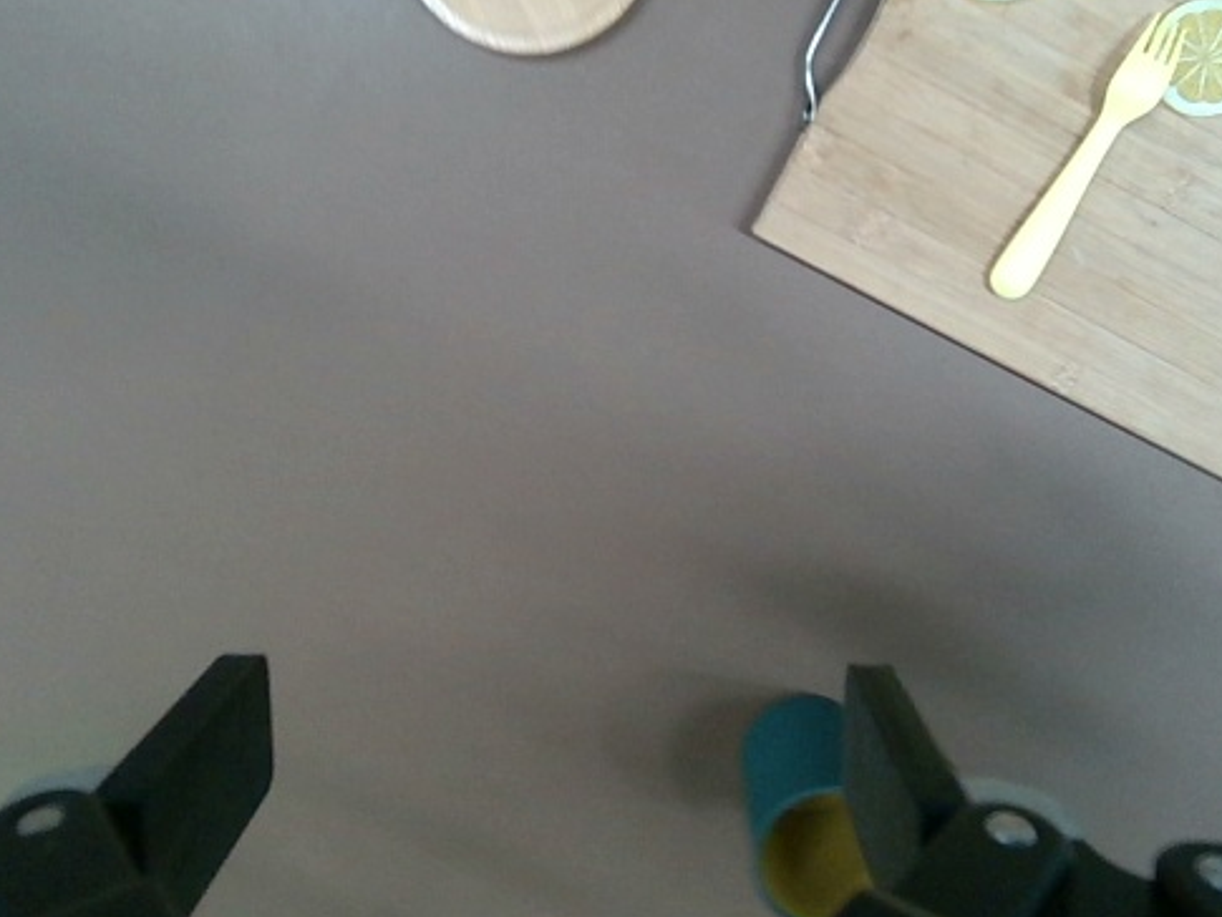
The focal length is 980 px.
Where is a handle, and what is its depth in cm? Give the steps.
Position in the image: (1029, 253)
Edges: (1000, 297), (1110, 122)
Size in pixels = √((1110 - 1000)² + (297 - 122)²) = 207 px
True size ≈ 10.4 cm
Depth = focal length · true size / size in pixels = 980 · 10.4 / 207 = 49.2 cm
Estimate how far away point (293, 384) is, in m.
0.547
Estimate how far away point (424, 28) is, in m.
0.517
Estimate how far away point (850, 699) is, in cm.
14.7
